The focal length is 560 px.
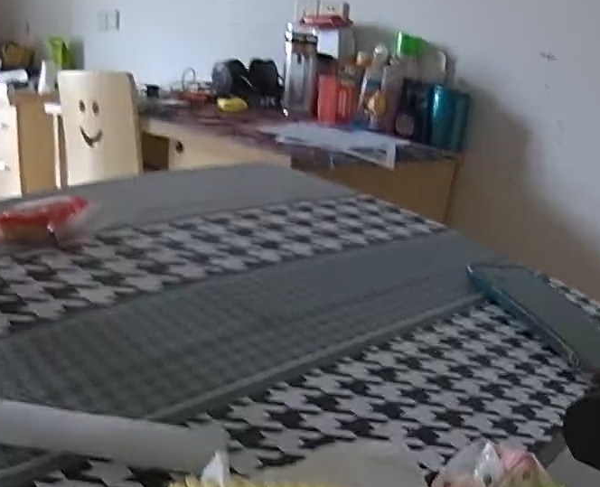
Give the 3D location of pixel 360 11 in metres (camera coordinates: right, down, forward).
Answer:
(0.176, -0.620, 1.378)

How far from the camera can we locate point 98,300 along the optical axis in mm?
329

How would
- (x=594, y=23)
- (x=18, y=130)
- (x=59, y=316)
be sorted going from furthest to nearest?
1. (x=18, y=130)
2. (x=594, y=23)
3. (x=59, y=316)

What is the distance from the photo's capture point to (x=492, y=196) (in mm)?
1236

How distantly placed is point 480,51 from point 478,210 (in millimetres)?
373

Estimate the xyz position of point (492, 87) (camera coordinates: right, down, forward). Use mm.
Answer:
(439, -375, 1187)

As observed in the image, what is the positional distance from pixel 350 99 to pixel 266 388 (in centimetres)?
113.7

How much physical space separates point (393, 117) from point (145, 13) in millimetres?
1224

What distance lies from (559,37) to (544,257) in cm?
48.9

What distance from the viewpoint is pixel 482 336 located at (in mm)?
364

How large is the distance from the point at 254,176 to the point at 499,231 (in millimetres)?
758

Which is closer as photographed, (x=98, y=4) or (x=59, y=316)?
(x=59, y=316)

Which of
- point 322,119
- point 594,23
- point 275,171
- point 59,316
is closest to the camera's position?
point 59,316

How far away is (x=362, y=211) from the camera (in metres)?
0.60

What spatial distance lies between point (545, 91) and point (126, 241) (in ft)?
3.33

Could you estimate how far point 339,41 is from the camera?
4.480ft

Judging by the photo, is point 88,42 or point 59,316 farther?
point 88,42

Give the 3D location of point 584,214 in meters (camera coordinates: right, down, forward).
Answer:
(0.607, -0.101, 1.090)

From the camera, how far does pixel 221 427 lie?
23.3 centimetres

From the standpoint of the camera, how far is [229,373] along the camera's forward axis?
274mm

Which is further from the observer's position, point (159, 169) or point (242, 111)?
point (242, 111)

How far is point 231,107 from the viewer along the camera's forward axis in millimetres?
1296

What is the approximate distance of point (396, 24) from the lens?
1.32 metres
